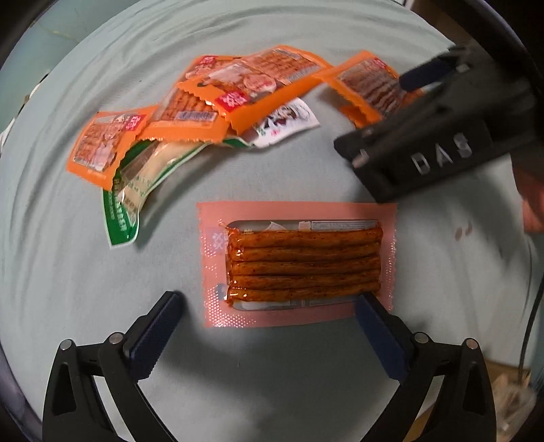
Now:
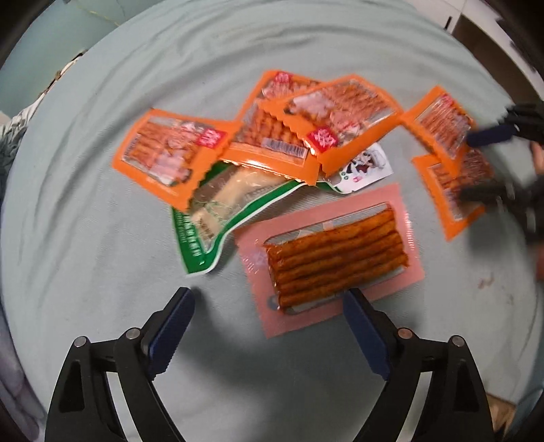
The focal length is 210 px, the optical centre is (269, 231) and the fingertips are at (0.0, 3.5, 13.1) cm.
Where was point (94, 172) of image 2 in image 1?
[53, 180]
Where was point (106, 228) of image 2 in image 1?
[62, 225]
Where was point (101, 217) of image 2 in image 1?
[58, 218]
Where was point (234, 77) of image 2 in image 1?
[166, 69]
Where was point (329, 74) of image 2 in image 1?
[255, 49]
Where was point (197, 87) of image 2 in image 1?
[135, 85]
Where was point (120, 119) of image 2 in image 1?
[73, 126]
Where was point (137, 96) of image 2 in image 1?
[86, 102]
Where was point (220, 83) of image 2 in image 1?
[152, 77]
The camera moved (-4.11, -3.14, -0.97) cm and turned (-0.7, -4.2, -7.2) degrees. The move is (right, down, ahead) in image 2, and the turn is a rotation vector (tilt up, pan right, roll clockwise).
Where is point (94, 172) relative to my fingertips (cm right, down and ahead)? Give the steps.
Match in image 1: (53, 180)
Lens distortion: too large to triangulate
Depth by eye ≈ 16.0 cm
Right of the camera ≈ -18.8 cm
Down from the camera ≈ -6.3 cm
From the fingertips = (right, down, depth) − fingertips = (-18.8, -6.3, 16.0) − (0.0, 3.5, 13.1) = (-18.8, -9.8, 2.9) cm
Between the fingers? no
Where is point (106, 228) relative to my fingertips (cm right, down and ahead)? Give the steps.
Match in image 1: (62, 225)
Lens distortion: too large to triangulate
Depth by eye ≈ 14.6 cm
Right of the camera ≈ -14.5 cm
Down from the camera ≈ -0.3 cm
From the fingertips = (right, down, depth) − fingertips = (-14.5, -0.3, 14.6) − (0.0, 3.5, 13.1) = (-14.5, -3.8, 1.5) cm
Between the fingers? no
